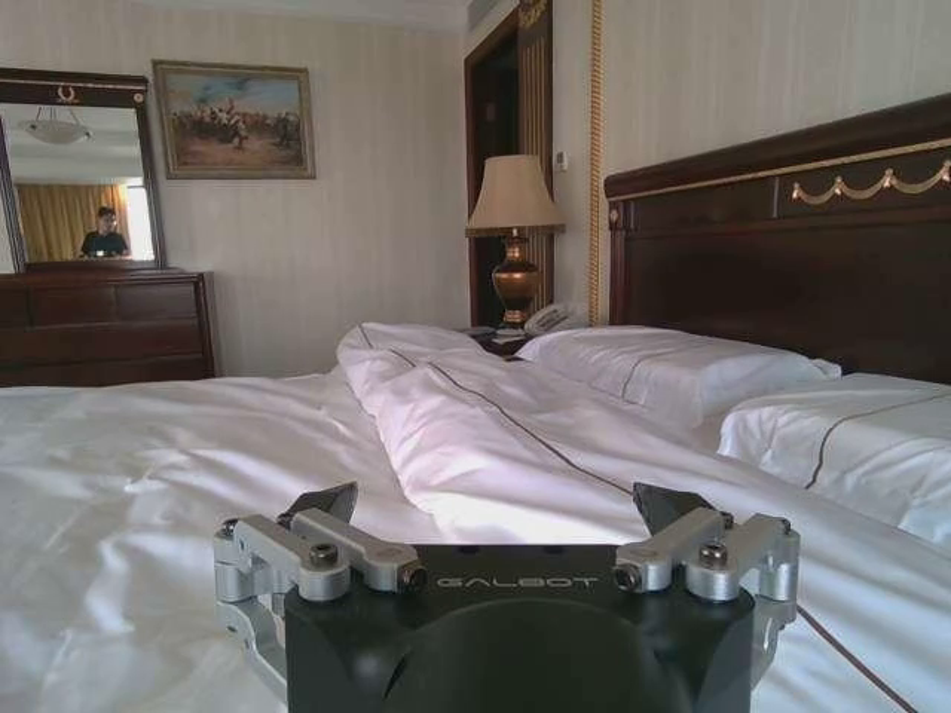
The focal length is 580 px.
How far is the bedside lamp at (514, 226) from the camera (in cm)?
237.8
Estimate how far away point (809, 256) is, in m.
1.355
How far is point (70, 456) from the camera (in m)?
0.959
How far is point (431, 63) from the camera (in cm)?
348.2
